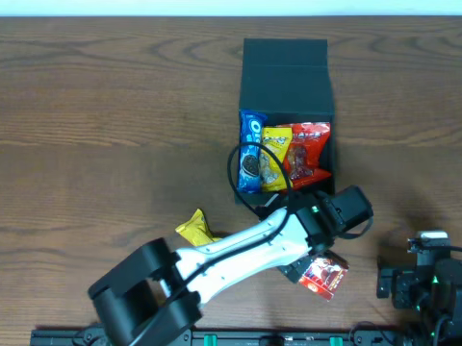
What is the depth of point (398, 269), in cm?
71.0
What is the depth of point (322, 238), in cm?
55.3
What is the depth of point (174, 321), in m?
0.42
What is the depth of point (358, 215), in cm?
63.9
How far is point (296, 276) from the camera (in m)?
0.75
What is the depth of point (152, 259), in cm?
43.5
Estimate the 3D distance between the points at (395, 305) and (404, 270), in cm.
6.2
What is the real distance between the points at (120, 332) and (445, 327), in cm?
41.8
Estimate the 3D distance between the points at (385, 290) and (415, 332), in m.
0.08
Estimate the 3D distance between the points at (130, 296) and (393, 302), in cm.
44.9
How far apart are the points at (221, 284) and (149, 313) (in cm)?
8.4
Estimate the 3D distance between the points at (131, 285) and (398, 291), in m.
0.45
